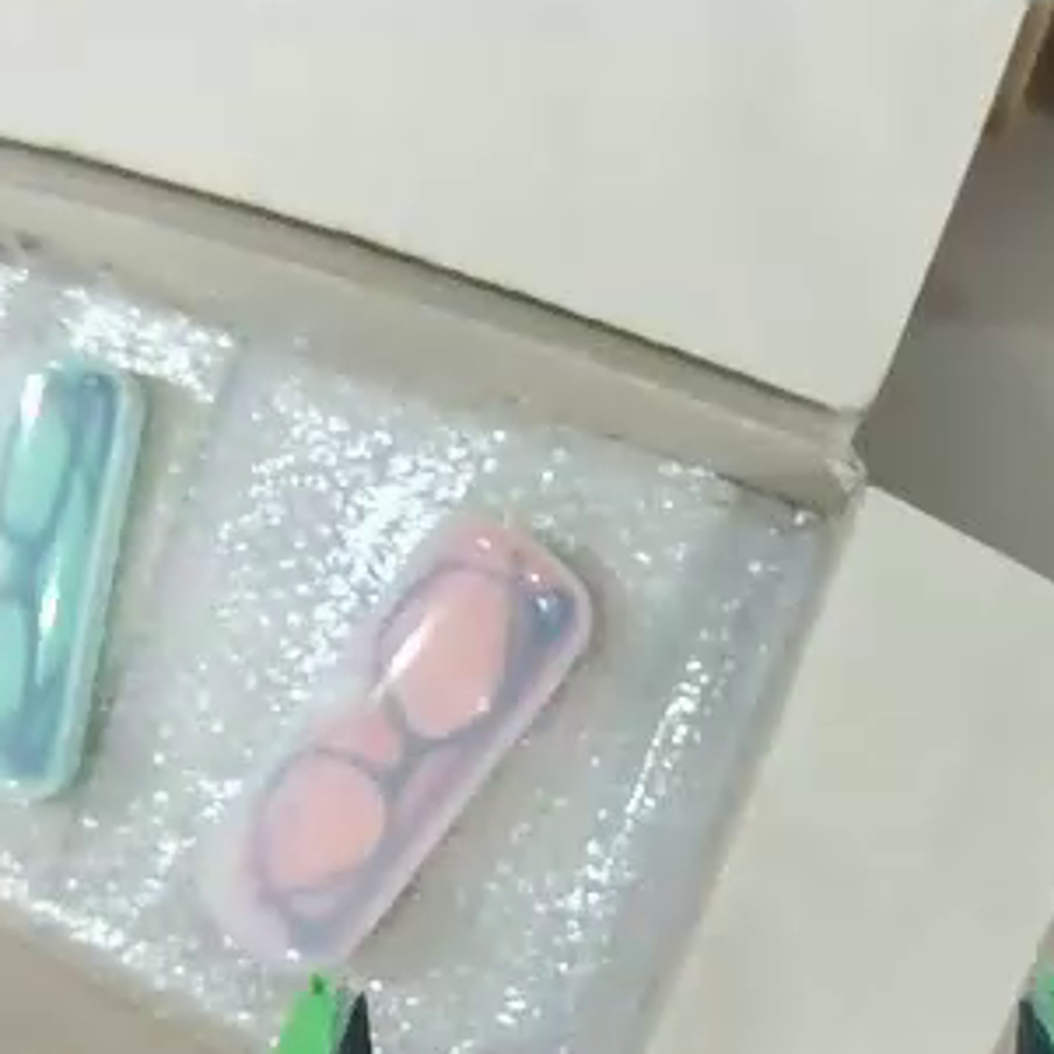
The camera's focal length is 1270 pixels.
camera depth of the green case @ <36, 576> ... 43 cm
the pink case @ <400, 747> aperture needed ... 5 cm
